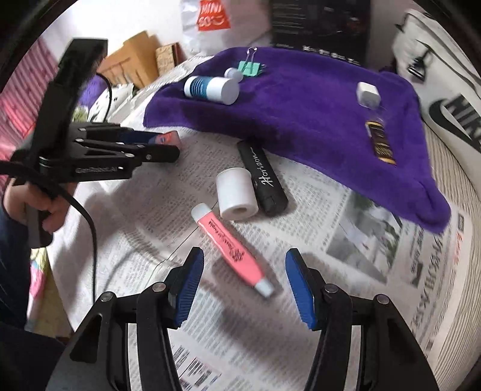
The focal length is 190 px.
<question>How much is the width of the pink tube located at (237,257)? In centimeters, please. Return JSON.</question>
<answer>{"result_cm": 1.5}</answer>
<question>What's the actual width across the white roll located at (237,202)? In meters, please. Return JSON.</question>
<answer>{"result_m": 0.026}</answer>
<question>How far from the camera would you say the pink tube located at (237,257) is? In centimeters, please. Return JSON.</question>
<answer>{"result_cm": 12.2}</answer>
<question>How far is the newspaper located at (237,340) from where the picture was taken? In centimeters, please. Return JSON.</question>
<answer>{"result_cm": 10.3}</answer>
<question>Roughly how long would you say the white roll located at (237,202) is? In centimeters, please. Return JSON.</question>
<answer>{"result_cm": 3.9}</answer>
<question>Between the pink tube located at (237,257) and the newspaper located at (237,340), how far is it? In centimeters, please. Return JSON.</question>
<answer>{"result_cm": 6.1}</answer>
